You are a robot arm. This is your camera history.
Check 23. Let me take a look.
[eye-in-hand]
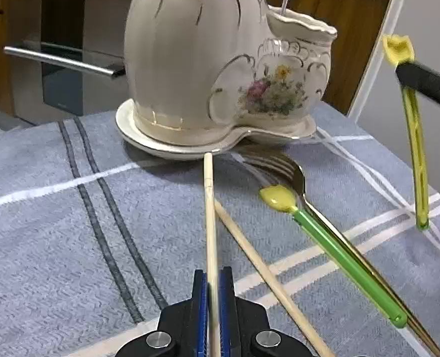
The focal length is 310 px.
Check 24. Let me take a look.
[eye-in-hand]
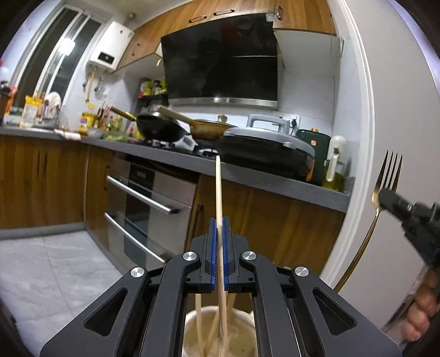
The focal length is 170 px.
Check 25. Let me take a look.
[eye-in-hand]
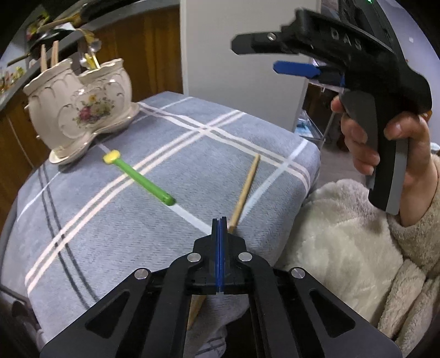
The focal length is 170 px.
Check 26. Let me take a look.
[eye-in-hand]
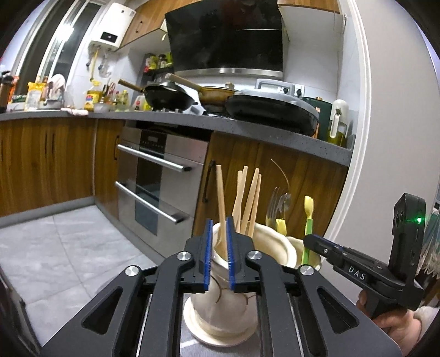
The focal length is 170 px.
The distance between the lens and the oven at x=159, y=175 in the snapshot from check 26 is 0.695 m.
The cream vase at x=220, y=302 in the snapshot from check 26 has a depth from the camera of 0.112 m.
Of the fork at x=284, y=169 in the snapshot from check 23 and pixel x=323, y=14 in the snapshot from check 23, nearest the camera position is the fork at x=284, y=169 in the snapshot from check 23.
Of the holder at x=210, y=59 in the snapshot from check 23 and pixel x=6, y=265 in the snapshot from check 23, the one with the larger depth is the holder at x=210, y=59 in the snapshot from check 23.
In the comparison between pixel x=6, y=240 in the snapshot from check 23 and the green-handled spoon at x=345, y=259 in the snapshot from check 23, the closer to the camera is pixel x=6, y=240 in the snapshot from check 23.
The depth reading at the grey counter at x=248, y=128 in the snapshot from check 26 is 0.461 m.
